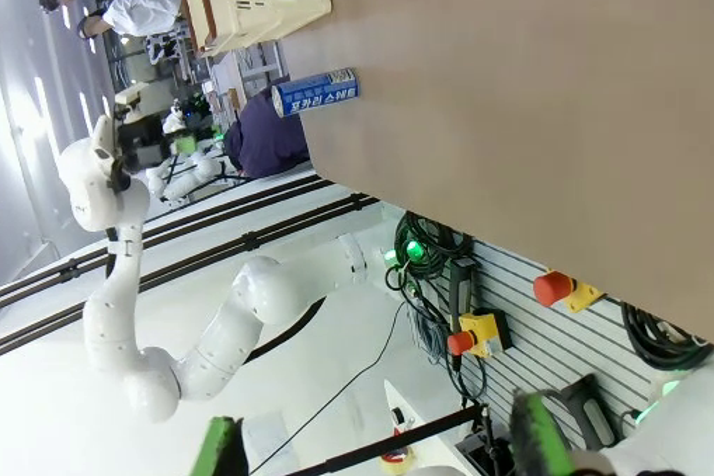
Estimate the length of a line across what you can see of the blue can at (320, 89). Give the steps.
Physical size: about 14.0 cm
Edges: (274, 103), (358, 79)
Size in pixels = sqrt((358 - 274)^2 + (103 - 79)^2) = 87 px
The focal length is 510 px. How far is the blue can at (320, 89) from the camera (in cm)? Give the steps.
Distance from the camera = focal length * physical size / size in pixels = 510 * 14.0 / 87 = 82.1 cm
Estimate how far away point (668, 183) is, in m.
0.323
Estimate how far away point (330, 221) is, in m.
1.810
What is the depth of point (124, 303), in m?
0.893
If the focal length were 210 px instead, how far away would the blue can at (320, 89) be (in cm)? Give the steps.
Distance from the camera = focal length * physical size / size in pixels = 210 * 14.0 / 87 = 33.8 cm
